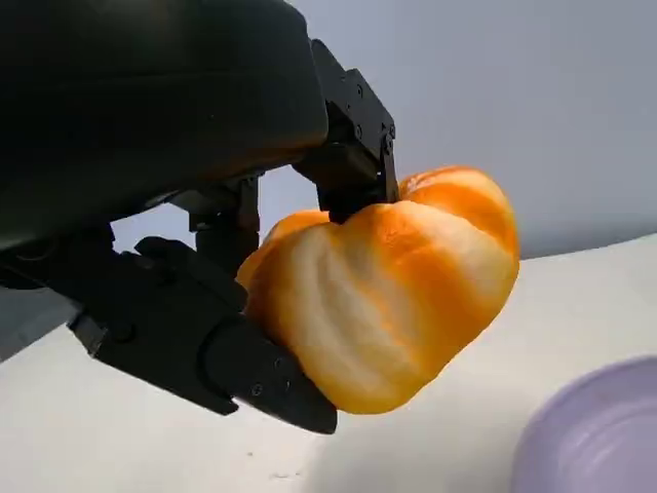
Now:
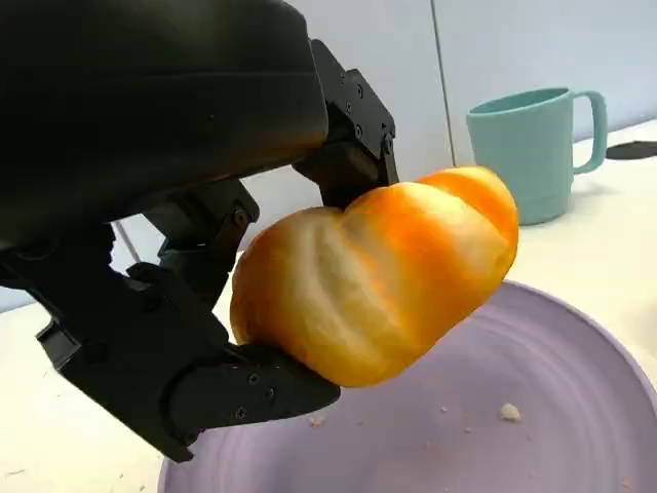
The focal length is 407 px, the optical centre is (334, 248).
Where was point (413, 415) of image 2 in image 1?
out of view
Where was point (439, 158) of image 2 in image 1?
out of view
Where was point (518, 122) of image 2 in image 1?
out of view
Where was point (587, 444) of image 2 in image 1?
out of view
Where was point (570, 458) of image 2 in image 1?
out of view
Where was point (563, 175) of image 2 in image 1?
out of view
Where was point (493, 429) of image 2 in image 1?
out of view
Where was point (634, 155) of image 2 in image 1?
out of view
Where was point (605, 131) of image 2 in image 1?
out of view
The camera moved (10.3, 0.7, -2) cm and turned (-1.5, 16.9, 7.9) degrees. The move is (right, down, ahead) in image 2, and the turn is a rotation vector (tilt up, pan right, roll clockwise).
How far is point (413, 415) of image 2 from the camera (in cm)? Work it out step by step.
In image 1: out of view, so can't triangulate
Depth by eye ≈ 18.1 cm
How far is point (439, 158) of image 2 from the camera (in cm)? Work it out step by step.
In image 1: out of view, so can't triangulate
Depth by eye ≈ 46.0 cm
